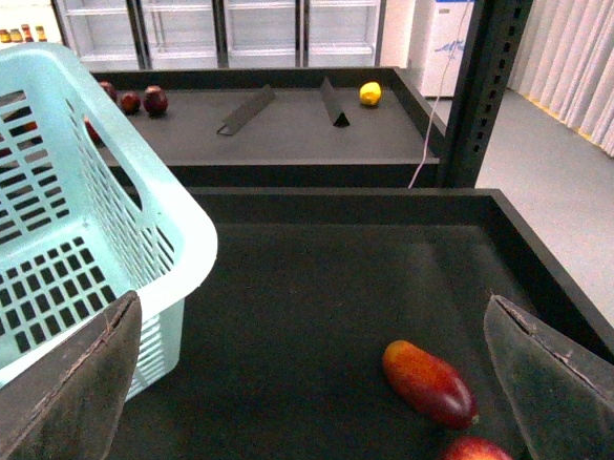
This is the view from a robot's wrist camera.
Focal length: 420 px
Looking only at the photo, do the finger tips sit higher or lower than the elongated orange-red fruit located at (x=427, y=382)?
The finger tips are higher in the photo.
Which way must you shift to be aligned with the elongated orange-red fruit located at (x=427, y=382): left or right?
The elongated orange-red fruit located at (x=427, y=382)? right.
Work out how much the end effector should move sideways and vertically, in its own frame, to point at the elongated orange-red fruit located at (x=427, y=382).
The gripper should go 16.1cm right and 33.2cm down.
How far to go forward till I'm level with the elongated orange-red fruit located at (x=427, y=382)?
23.9cm.
